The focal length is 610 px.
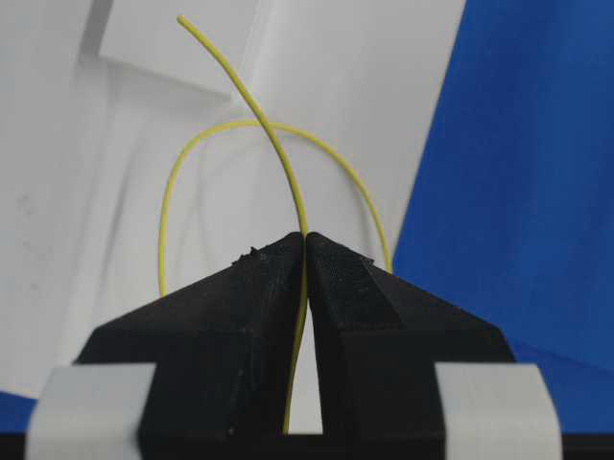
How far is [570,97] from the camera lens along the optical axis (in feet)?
0.96

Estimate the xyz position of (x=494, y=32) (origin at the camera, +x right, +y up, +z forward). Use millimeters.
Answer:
(94, 92, 288)

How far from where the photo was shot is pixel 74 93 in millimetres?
258

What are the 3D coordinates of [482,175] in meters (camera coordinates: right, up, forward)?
(0.089, 0.024, 0.291)

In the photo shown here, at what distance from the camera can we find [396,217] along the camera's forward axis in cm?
28.6

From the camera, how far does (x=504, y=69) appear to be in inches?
11.39

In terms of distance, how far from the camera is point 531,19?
29.0 centimetres

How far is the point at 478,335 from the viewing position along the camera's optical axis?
0.07m

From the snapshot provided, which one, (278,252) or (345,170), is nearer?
(278,252)

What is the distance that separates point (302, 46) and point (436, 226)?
10.4 cm

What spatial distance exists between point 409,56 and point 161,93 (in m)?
0.11

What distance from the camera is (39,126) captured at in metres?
0.26

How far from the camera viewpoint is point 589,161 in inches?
11.60

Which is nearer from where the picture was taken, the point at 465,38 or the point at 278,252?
the point at 278,252

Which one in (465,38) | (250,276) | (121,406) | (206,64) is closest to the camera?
(121,406)

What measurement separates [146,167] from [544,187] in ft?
0.61

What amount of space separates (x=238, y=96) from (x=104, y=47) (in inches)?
2.30

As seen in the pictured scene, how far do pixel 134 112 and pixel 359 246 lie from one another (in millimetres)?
116

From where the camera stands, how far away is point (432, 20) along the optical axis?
280mm

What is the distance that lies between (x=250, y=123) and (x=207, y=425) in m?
0.22

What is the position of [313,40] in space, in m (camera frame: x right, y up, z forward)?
(0.008, 0.083, 0.274)

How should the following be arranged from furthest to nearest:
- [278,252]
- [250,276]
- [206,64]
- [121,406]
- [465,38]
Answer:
[465,38]
[206,64]
[278,252]
[250,276]
[121,406]

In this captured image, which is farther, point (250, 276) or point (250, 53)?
point (250, 53)
